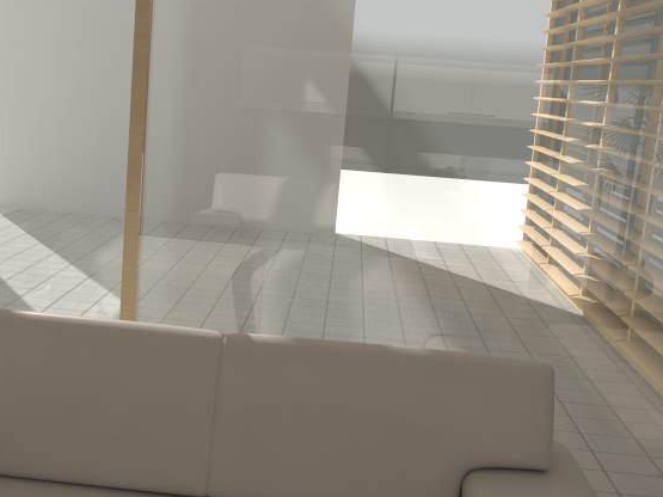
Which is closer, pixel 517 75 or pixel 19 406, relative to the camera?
pixel 19 406

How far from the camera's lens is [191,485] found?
2.75 m

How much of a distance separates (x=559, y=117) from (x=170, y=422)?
164 centimetres

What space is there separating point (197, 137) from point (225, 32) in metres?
0.36

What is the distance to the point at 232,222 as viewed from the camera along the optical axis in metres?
3.60

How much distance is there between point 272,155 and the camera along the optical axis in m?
3.56

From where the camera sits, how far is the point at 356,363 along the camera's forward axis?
282 cm

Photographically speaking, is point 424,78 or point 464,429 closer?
point 464,429

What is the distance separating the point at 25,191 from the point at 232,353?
1.22 meters

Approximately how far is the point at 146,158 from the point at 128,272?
403 millimetres

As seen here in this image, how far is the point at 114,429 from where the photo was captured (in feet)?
9.08

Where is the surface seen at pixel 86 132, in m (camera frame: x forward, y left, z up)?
(3.59, 0.84, 0.40)

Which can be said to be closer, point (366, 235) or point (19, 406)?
point (19, 406)

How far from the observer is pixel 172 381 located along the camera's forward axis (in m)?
2.80

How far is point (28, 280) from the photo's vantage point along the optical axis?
3.67 metres

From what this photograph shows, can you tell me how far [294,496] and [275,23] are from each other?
1.58 m

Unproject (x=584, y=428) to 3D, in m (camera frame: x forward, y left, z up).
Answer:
(3.68, -0.86, -0.61)

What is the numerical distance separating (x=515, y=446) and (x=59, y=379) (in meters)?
1.21

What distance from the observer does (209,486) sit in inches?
108

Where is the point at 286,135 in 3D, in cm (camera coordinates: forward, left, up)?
(355, 15, 38)

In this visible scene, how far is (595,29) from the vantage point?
348 centimetres
